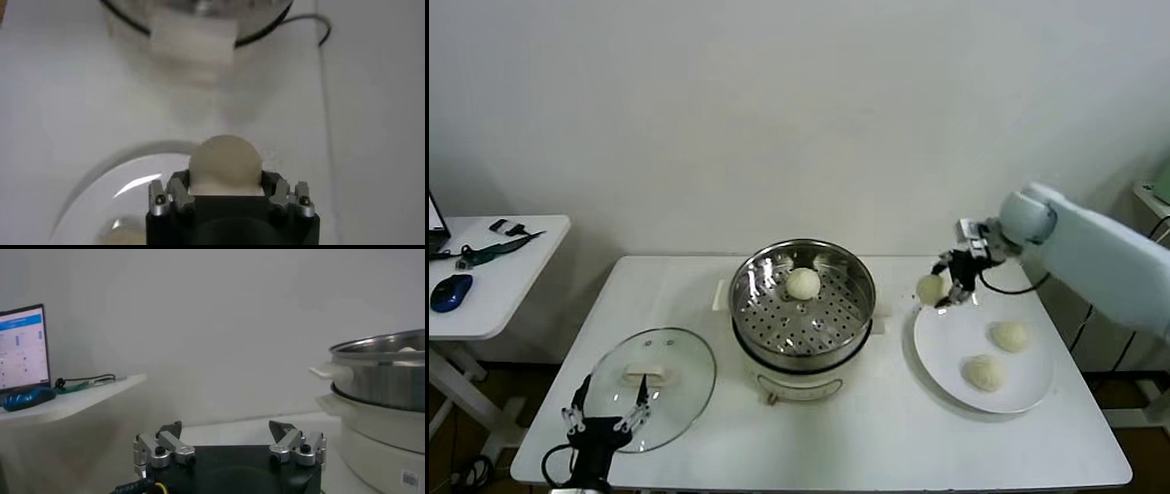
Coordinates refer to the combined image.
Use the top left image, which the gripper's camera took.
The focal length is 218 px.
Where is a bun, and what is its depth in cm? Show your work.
Pixel: (224, 161)
Edges: (189, 165), (262, 165)
Size in pixels = 262 - 189 = 73 px
True size: about 7.4 cm
Distance from the camera = focal length * true size / size in pixels = 218 * 7.4 / 73 = 22.1 cm
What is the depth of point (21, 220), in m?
0.321
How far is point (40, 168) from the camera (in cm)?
34.0
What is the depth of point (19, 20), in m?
0.378
